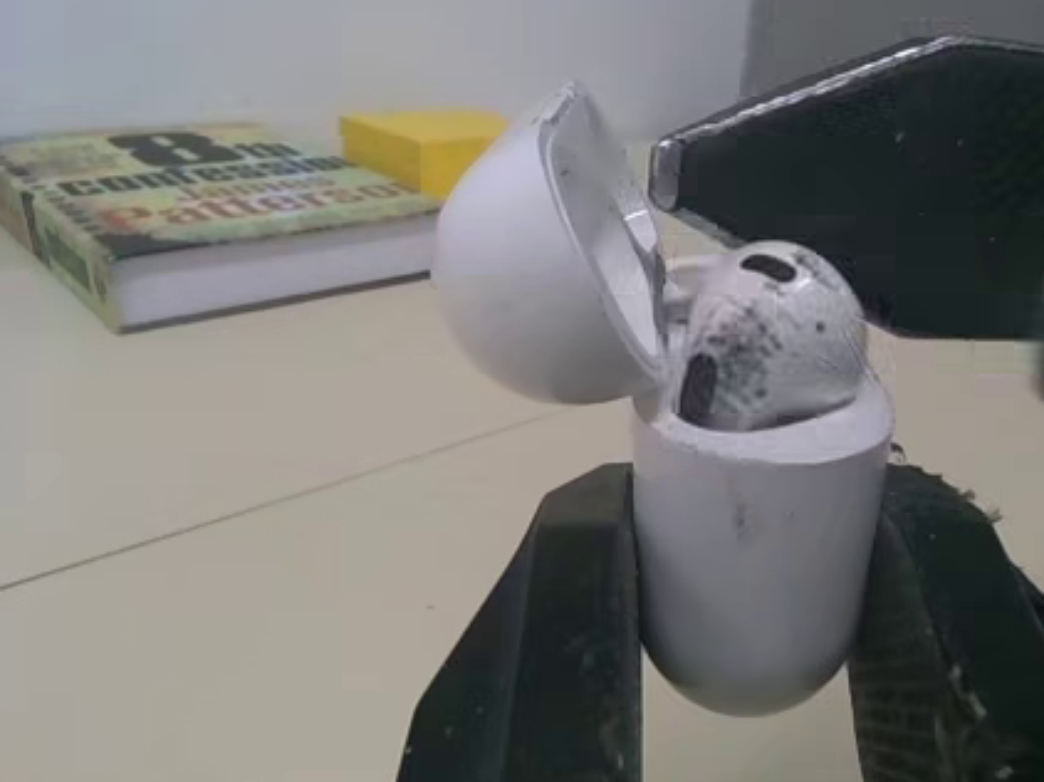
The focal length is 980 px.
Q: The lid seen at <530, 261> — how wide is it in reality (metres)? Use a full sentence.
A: The lid seen at <530, 261> is approximately 0.019 m in width.
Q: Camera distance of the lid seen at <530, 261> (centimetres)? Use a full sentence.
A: The estimated depth of the lid seen at <530, 261> from the camera is 6.7 cm.
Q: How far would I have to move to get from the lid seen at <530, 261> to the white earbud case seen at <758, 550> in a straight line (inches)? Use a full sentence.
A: distance from the lid seen at <530, 261> to the white earbud case seen at <758, 550> is roughly 1.0 in
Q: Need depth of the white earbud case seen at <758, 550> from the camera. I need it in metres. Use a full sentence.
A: Along the camera's viewing axis, the white earbud case seen at <758, 550> is 0.072 m out.
